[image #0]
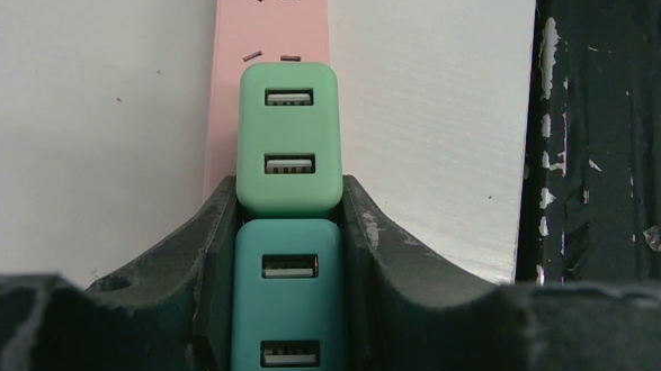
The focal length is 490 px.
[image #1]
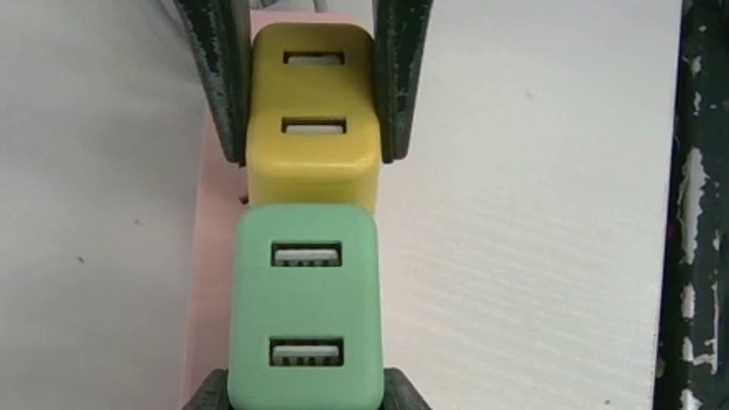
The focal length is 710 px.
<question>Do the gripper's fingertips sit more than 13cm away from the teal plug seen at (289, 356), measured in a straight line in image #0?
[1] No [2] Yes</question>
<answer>[1]</answer>
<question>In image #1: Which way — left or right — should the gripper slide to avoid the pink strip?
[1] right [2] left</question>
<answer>[1]</answer>
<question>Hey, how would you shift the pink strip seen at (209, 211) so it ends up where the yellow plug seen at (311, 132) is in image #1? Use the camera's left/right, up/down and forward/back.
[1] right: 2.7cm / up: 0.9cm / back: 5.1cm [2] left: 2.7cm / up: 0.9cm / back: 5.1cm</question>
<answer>[1]</answer>
